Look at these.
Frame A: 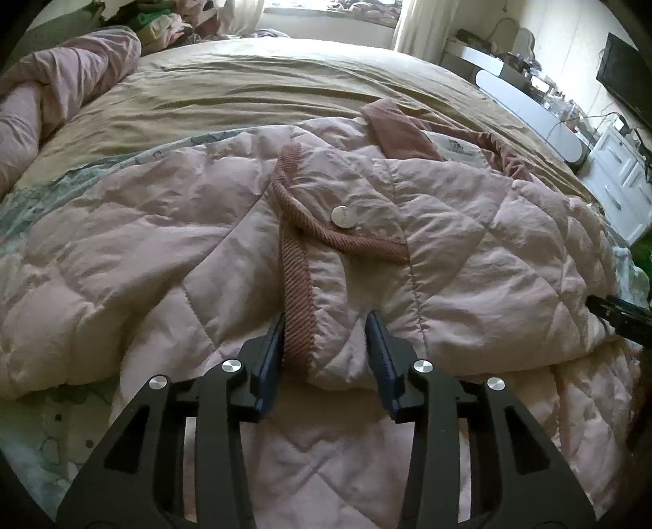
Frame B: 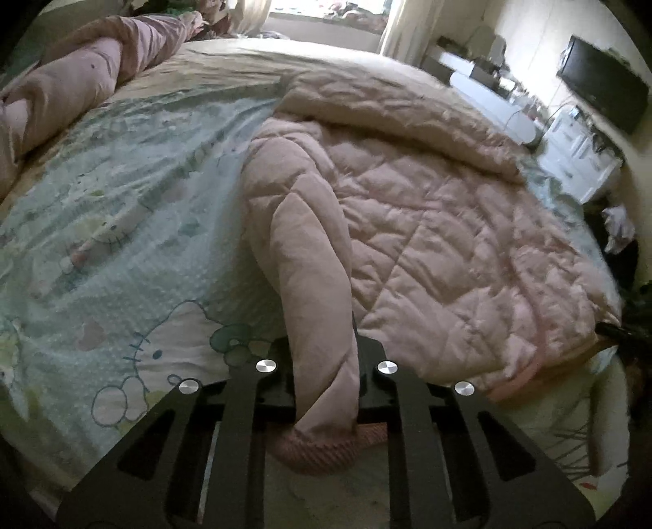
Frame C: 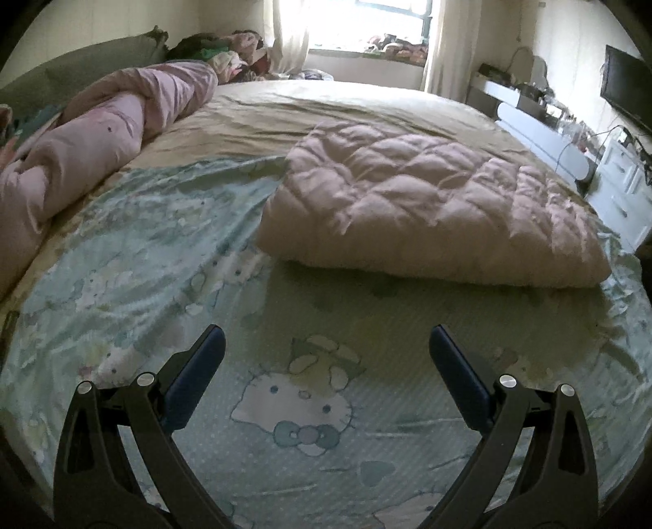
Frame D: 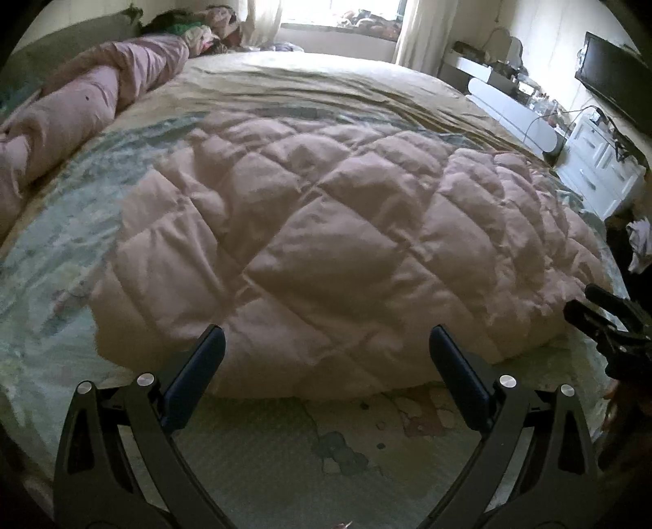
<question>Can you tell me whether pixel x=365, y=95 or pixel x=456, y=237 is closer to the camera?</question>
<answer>Of pixel x=365, y=95 and pixel x=456, y=237, the lower depth value goes to pixel x=456, y=237.</answer>
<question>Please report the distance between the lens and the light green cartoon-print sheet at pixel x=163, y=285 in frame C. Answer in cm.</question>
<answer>Seen from the camera, the light green cartoon-print sheet at pixel x=163, y=285 in frame C lies at a depth of 25.3 cm.</answer>
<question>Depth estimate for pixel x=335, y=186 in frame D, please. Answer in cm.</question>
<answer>The camera is separated from pixel x=335, y=186 in frame D by 16.7 cm.</answer>
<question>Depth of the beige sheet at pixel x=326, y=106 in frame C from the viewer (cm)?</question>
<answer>From where the picture was taken, the beige sheet at pixel x=326, y=106 in frame C is about 74.2 cm away.</answer>
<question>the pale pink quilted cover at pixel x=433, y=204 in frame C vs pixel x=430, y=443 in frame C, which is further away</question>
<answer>Between the pale pink quilted cover at pixel x=433, y=204 in frame C and pixel x=430, y=443 in frame C, the object deeper in the scene is the pale pink quilted cover at pixel x=433, y=204 in frame C.</answer>
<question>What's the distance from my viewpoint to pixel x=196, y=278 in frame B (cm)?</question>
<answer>From where the picture was taken, pixel x=196, y=278 in frame B is about 17.0 cm away.</answer>
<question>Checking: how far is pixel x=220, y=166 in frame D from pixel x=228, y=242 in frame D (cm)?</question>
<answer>The Euclidean distance from pixel x=220, y=166 in frame D to pixel x=228, y=242 in frame D measures 7.2 cm.</answer>
